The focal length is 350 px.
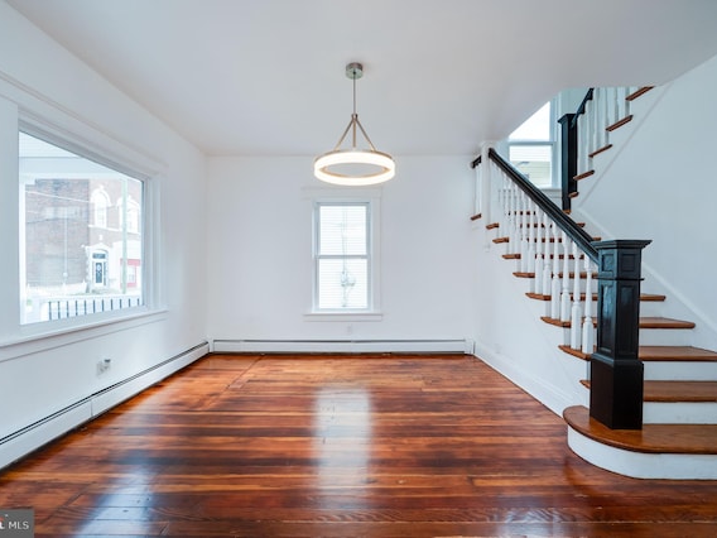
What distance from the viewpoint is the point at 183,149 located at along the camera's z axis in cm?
383

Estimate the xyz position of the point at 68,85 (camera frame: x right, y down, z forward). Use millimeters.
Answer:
(-1928, -1222, 2261)

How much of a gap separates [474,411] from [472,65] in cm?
253

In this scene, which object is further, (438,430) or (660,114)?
(660,114)

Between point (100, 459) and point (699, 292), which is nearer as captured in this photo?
point (100, 459)

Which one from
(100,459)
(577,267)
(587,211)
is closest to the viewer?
(100,459)

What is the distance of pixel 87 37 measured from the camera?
83.5 inches

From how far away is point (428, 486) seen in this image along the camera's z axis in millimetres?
1719

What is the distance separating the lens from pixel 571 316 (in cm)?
258

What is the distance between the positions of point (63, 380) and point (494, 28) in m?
3.51

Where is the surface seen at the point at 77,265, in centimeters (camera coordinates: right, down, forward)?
(-208, -2, 252)

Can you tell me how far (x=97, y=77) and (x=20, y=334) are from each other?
1.87 metres

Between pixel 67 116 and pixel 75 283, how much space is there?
1.15m

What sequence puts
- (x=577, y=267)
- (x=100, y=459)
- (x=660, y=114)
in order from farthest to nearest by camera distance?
(x=660, y=114)
(x=577, y=267)
(x=100, y=459)

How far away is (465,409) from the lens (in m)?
2.67

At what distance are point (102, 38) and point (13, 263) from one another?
1468 mm

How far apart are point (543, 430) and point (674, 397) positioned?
0.74 metres

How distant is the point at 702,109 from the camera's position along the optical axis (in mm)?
2571

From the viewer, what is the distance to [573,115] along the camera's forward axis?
422cm

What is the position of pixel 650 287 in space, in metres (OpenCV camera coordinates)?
(2.51, 0.16, 3.04)

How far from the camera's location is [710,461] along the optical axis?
5.90 ft

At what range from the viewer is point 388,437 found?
222cm

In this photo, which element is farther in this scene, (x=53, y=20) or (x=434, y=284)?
(x=434, y=284)
